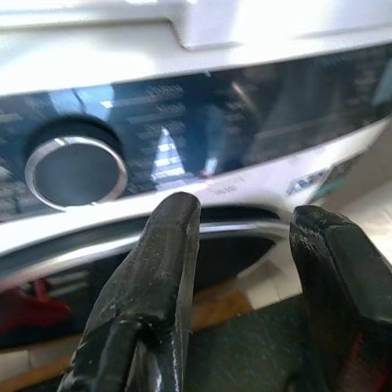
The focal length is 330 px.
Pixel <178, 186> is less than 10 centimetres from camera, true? no
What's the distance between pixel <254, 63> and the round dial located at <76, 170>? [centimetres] ~11 centimetres
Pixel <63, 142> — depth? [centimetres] ~16 centimetres
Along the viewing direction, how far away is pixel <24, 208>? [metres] ~0.20 metres
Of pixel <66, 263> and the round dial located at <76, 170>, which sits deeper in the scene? pixel <66, 263>
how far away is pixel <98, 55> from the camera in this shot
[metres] ~0.15 metres
